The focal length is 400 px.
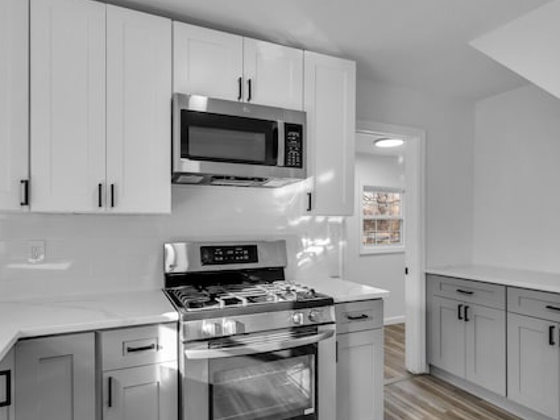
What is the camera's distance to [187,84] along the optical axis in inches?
83.9

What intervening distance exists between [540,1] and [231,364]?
7.72 feet

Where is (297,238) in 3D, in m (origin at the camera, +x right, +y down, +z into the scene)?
(0.12, 0.21, 2.72)

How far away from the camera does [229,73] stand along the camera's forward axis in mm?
2246

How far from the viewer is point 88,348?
5.18 feet

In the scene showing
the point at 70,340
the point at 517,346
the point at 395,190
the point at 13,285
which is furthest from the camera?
the point at 395,190

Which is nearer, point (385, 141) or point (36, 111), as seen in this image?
point (36, 111)

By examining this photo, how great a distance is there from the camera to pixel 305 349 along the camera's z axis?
6.41ft

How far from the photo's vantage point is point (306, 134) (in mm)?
2395

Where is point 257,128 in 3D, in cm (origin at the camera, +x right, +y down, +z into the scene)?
(-12, -45, 222)

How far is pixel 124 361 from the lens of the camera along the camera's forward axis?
1631 mm

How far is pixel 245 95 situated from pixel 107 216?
1029 mm

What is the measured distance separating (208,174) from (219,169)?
61 mm

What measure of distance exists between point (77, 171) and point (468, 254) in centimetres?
324

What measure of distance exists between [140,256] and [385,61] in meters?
2.07

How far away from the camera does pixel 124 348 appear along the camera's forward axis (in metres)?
1.64

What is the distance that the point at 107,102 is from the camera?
6.40ft

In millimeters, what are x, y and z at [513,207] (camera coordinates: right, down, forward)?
(1936, -14, 3320)

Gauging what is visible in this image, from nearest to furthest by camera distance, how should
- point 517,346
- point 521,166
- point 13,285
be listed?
point 13,285 → point 517,346 → point 521,166

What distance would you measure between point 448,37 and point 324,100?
2.68 ft

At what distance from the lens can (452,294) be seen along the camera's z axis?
3.13 metres

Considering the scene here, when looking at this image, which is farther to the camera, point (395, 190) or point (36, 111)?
point (395, 190)

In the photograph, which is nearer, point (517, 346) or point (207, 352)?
point (207, 352)
